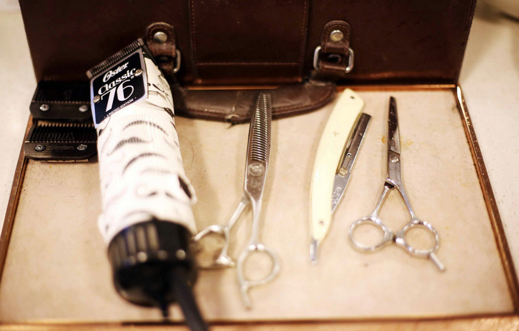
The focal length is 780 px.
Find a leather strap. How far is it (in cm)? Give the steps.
Location: (246, 99)
Opposite edges: (175, 106), (334, 96)
Apparent size = sqrt((334 - 175)**2 + (106 - 96)**2) = 159 px
Real size ~ 12.1 cm
Distance = focal length * real size / apparent size = 780 * 12.1 / 159 = 59.4 cm
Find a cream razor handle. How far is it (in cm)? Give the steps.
Location: (330, 165)
Opposite edges: (311, 260), (348, 89)
Apparent size = sqrt((348 - 311)**2 + (260 - 89)**2) = 175 px
Real size ~ 12.4 cm
Distance = focal length * real size / apparent size = 780 * 12.4 / 175 = 55.3 cm
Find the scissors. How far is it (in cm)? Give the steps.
Location: (247, 198)
Opposite edges: (245, 305), (263, 93)
Apparent size = sqrt((263 - 245)**2 + (305 - 93)**2) = 213 px
Real size ~ 14.5 cm
Distance = focal length * real size / apparent size = 780 * 14.5 / 213 = 53.1 cm
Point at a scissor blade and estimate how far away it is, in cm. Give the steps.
Location: (258, 146)
Opposite edges: (254, 198), (264, 93)
Apparent size = sqrt((264 - 254)**2 + (198 - 93)**2) = 105 px
Real size ~ 7.4 cm
Distance = focal length * real size / apparent size = 780 * 7.4 / 105 = 55.0 cm
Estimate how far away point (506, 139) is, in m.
0.600
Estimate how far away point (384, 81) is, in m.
0.616
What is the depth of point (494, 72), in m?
0.653
